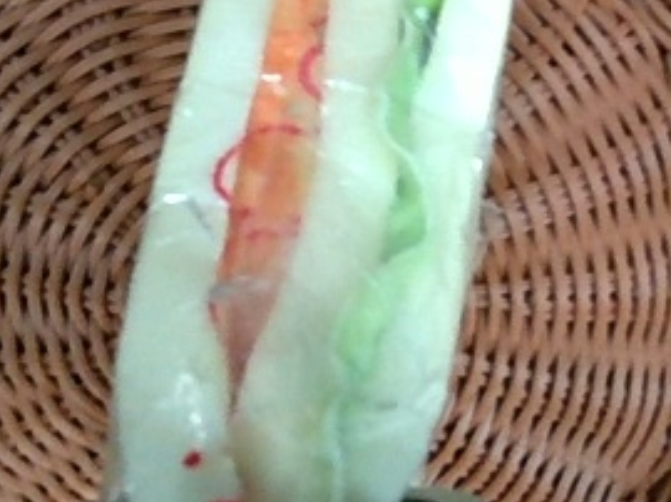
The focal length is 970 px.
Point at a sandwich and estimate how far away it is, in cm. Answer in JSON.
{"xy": [336, 259], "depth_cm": 12.9}
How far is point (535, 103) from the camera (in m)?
0.21
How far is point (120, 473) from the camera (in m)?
0.12
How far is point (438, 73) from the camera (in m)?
0.15
